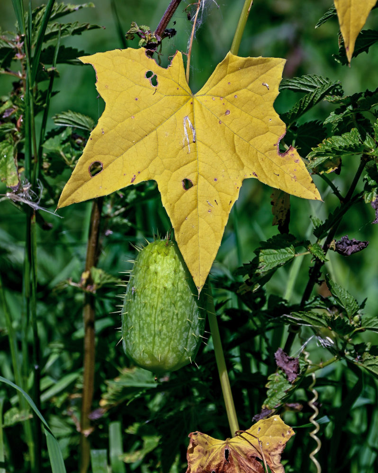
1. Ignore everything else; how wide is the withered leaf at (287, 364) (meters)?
0.007
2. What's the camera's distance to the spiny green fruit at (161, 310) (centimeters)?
26.0
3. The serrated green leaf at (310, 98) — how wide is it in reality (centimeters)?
1.3
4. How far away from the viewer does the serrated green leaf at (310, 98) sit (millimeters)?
266
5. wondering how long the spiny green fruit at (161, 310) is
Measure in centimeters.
4.8
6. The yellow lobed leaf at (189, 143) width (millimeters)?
83
